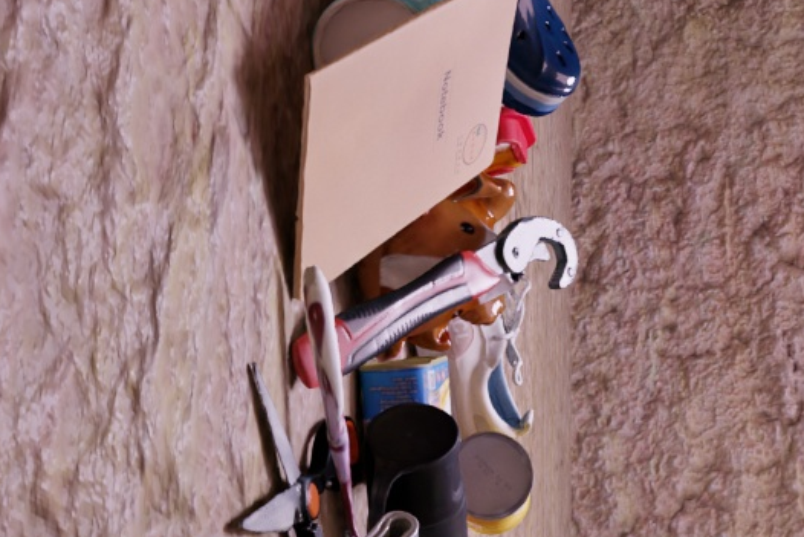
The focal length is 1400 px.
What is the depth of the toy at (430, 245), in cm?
100.0
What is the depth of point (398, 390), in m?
0.96
